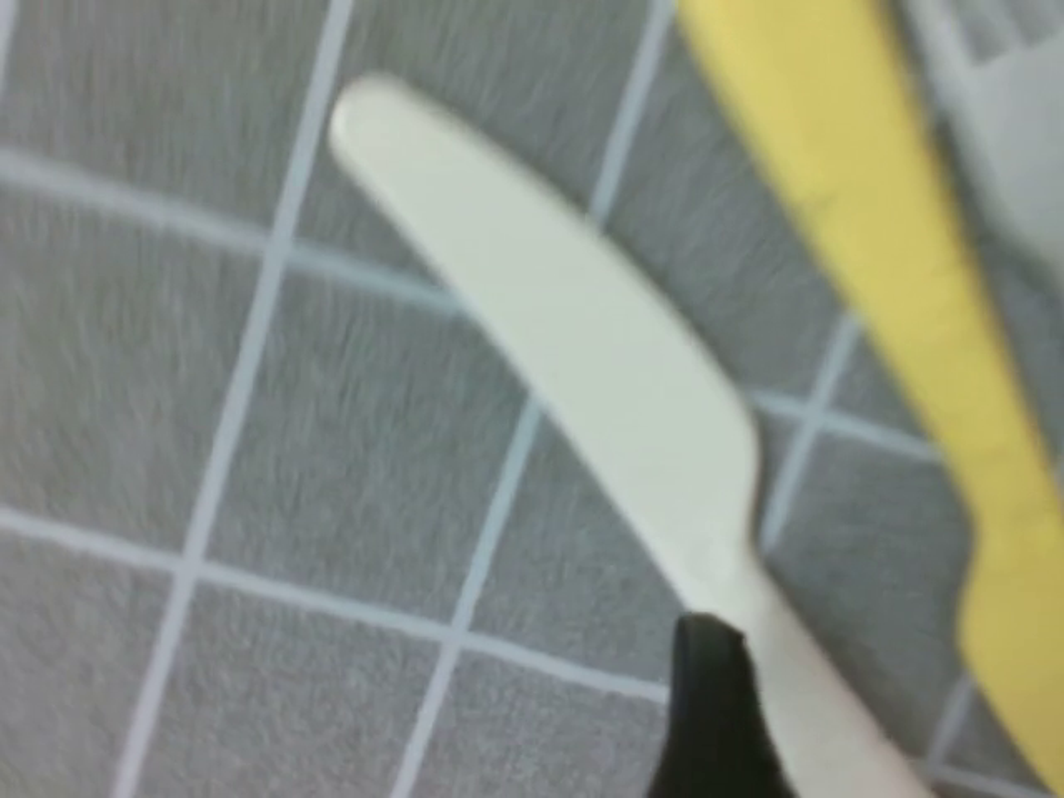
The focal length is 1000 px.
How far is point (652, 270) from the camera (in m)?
0.136
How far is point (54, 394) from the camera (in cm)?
13.5
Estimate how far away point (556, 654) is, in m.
0.151
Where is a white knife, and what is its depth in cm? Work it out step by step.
Location: (566, 349)
Edge pixels: (593, 474), (728, 376)
Size in the image = sqrt((728 - 593)**2 + (474 - 376)**2) = 167 px
True size ~ 2.3 cm
Depth = focal length * true size / size in the image = 1000 * 2.3 / 167 = 13.8 cm
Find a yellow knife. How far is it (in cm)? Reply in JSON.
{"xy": [881, 233], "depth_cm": 13.6}
